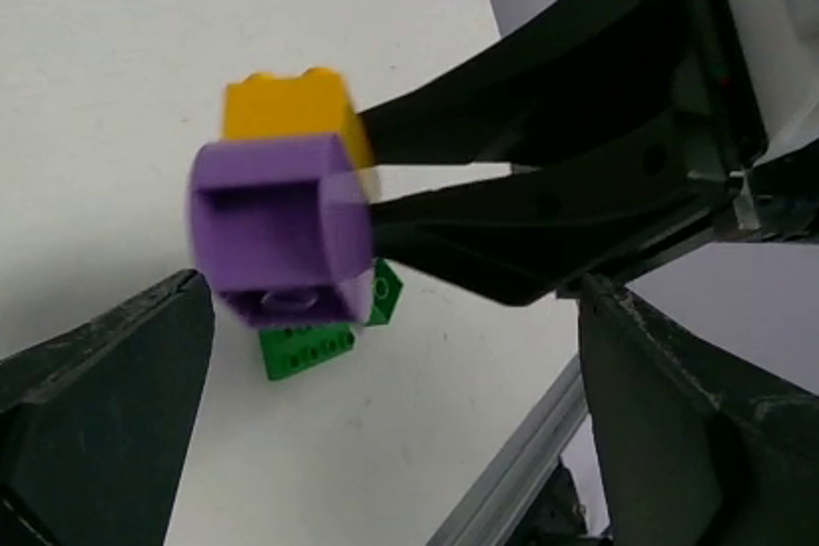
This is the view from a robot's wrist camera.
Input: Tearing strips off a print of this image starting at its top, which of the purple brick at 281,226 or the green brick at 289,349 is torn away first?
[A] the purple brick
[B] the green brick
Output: [A]
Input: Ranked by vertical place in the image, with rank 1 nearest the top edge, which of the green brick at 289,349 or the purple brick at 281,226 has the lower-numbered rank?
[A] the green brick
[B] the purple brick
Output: [B]
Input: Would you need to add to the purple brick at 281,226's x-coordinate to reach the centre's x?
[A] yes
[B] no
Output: [A]
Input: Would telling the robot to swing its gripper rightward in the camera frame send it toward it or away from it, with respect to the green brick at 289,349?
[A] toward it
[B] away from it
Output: [B]
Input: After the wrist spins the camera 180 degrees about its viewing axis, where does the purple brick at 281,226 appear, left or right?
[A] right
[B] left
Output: [A]
